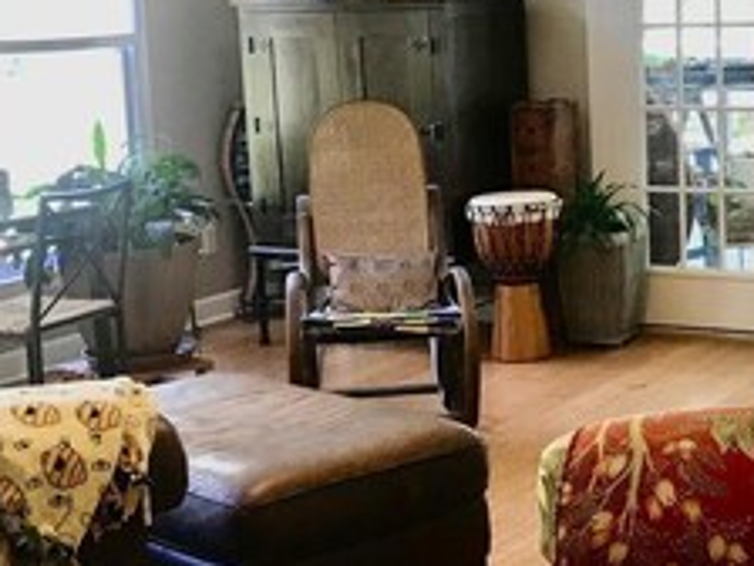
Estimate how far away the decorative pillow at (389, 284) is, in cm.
549.2
